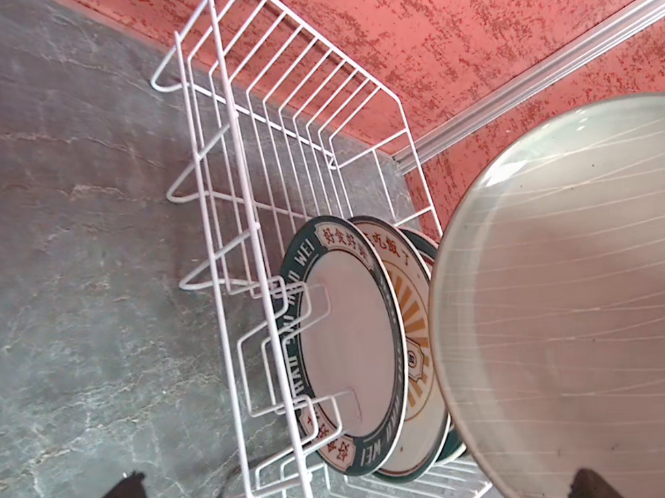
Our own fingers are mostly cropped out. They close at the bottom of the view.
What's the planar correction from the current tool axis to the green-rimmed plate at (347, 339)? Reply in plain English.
The gripper should go 8 millimetres left and 138 millimetres down.
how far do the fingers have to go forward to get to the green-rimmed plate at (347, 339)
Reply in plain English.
That'd be 219 millimetres.
